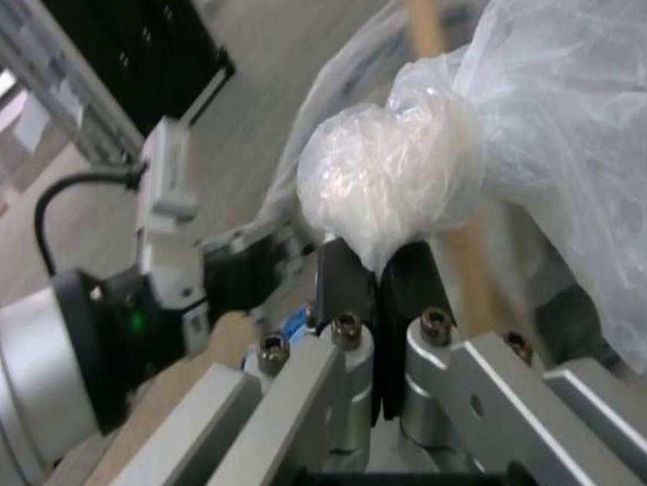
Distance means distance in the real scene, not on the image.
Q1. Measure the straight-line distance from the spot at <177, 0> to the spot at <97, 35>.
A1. 0.30m

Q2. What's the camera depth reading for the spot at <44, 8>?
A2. 1.16m

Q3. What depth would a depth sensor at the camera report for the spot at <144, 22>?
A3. 1.33m

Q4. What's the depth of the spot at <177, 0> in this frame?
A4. 1.39m

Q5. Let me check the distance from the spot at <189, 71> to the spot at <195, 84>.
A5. 0.05m

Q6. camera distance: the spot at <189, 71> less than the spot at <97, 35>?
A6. no

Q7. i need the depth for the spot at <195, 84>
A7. 1.50m

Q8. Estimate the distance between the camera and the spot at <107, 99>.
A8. 1.33m

